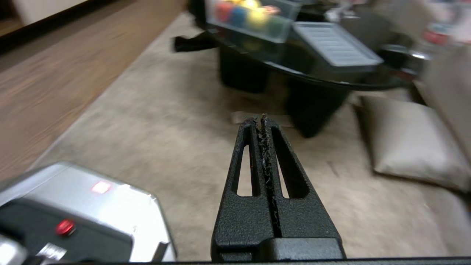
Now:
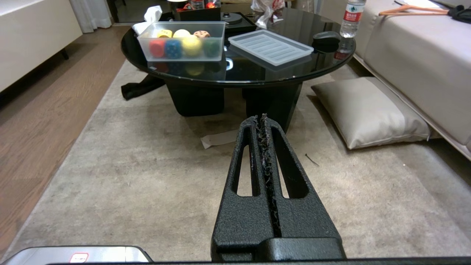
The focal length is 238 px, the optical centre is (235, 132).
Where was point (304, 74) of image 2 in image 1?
[358, 84]
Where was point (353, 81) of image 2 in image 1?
[406, 105]
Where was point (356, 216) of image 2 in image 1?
[359, 239]
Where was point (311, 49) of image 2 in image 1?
[376, 60]
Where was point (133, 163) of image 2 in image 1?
[164, 115]
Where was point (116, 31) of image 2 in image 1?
out of view
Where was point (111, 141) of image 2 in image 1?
[150, 88]
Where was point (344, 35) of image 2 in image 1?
[416, 55]
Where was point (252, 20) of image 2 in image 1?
[322, 10]
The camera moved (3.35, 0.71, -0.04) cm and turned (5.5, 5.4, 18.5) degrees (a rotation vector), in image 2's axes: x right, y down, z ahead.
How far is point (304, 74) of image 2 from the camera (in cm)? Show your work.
In image 1: (358, 84)
Lens distortion: small
Corrected for the turn = (358, 84) rotated by (-5.5, -5.4, -18.5) degrees = (313, 78)
Parallax in x = 313 - 304 = 9 px, too small to triangulate
Depth by eye ~ 68.4 cm
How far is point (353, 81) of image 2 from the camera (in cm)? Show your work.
In image 1: (406, 105)
Lens distortion: small
Corrected for the turn = (406, 105) rotated by (-5.5, -5.4, -18.5) degrees = (360, 83)
Parallax in x = 360 - 353 = 7 px, too small to triangulate
Depth by eye ~ 121.2 cm
